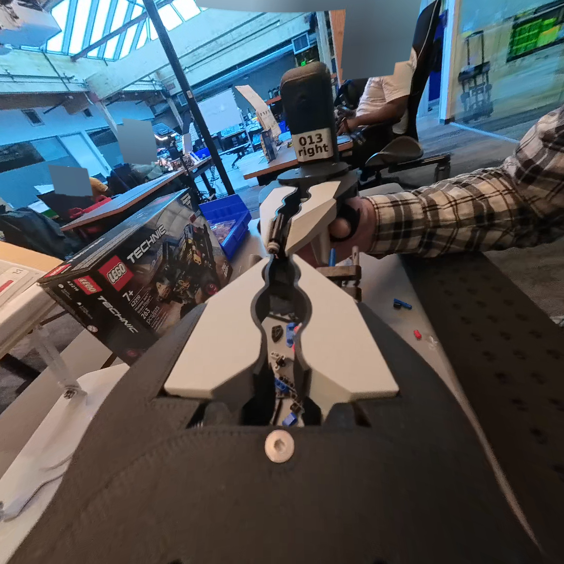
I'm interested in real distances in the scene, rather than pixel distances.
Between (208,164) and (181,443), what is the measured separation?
4022 mm

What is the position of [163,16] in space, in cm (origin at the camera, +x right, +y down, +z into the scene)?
(-244.7, -546.0, 487.3)

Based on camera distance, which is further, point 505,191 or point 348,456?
point 505,191

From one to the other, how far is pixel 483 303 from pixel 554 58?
4.663 metres

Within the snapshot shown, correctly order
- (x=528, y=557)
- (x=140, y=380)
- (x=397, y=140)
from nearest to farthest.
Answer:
(x=528, y=557) < (x=140, y=380) < (x=397, y=140)

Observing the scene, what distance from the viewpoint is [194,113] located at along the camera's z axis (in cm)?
133.6

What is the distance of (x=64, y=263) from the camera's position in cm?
26.2

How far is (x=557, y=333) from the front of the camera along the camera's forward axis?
21.4 centimetres

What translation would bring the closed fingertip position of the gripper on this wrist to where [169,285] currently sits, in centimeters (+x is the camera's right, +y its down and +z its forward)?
(-15.5, 2.0, 17.5)

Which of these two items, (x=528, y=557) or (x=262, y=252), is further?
(x=262, y=252)

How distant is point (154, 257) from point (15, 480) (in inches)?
12.25

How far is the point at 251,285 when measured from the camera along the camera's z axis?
0.105 metres

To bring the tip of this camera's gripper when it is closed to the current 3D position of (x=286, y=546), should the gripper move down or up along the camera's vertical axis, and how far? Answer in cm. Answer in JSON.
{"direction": "down", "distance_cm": 5.7}

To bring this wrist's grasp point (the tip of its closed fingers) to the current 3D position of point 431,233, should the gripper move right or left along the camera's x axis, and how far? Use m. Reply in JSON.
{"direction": "right", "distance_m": 0.200}

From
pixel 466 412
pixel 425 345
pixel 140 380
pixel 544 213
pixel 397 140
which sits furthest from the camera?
pixel 397 140

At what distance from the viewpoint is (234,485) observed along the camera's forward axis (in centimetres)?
4.4

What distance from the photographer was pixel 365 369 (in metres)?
0.069

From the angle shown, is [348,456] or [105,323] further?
[105,323]

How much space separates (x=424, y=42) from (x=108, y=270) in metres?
1.969

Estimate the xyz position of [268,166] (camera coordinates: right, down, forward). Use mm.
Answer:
(-96, -799, 1636)

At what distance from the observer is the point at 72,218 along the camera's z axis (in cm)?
253.4

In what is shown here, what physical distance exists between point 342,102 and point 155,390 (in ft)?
9.267

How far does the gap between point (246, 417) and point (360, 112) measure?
6.423 feet

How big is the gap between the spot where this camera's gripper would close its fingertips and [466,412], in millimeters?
213

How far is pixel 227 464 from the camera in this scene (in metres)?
0.046

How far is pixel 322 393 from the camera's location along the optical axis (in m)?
0.068

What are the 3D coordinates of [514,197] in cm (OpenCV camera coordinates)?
(29.1, -10.6, 29.6)
